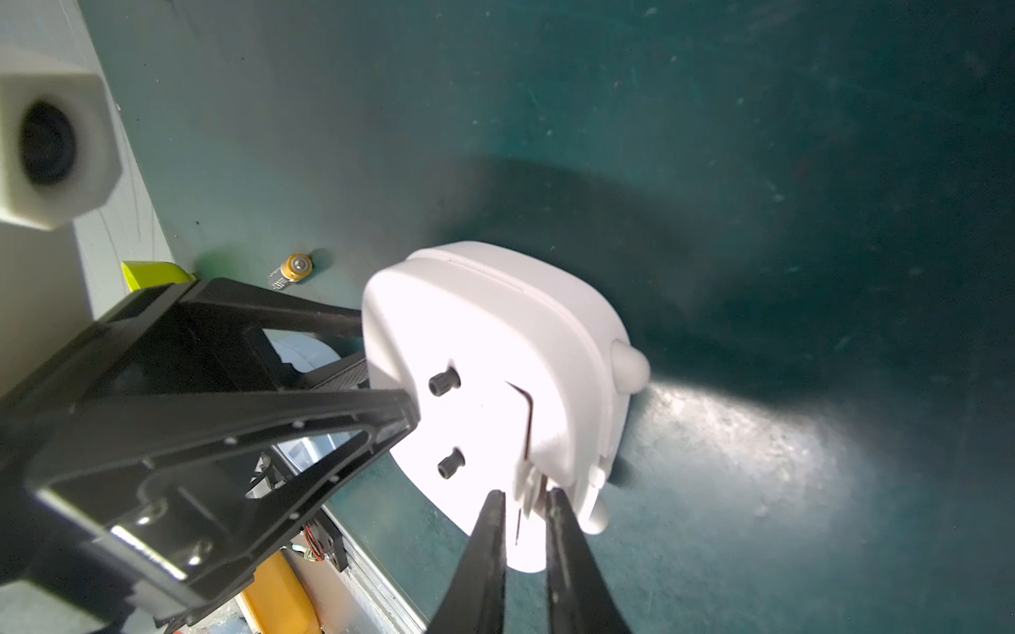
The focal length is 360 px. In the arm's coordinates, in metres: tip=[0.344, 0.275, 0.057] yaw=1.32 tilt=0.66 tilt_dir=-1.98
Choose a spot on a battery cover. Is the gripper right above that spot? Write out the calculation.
Battery cover: at (554, 422)
Where the gripper would land: (531, 496)
Offset right in the picture ≈ 0.004 m
Offset up in the picture ≈ 0.023 m
Picture right, in the arm's axes = (cos(yaw), sin(yaw)) = (cos(1.32), sin(1.32)) = (0.248, 0.969)
Picture up, in the arm's axes = (-sin(yaw), cos(yaw)) = (-0.969, 0.248)
Move = offset right × picture right + offset up × picture up = 0.004 × (0.248, 0.969) + 0.023 × (-0.969, 0.248) = (-0.021, 0.010) m
New position = tip + move = (0.344, 0.275) + (-0.021, 0.010) = (0.323, 0.285) m
Distance to move = √((-0.021)² + 0.010²) = 0.023 m
Lined up (within 0.02 m)? 0.023 ≥ 0.02, so no
